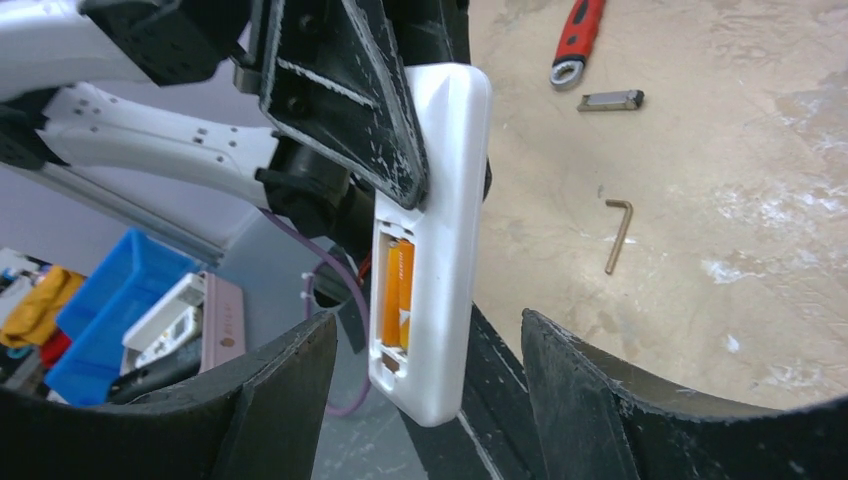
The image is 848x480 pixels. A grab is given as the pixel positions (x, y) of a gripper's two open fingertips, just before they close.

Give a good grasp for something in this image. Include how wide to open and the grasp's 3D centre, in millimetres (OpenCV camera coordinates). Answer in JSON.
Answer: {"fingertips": [[603, 119], [618, 88]], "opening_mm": 35, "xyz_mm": [161, -128, 388]}

